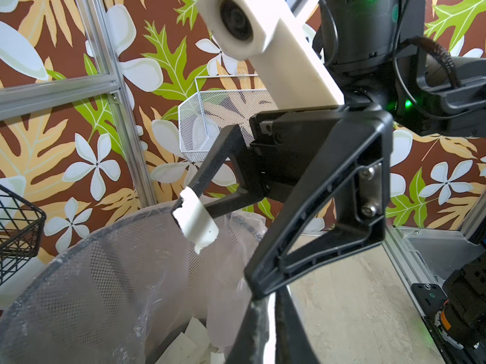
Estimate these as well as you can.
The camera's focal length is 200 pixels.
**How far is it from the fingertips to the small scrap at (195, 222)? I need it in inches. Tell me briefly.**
Right now, the small scrap at (195, 222) is 2.6 inches from the gripper tips.

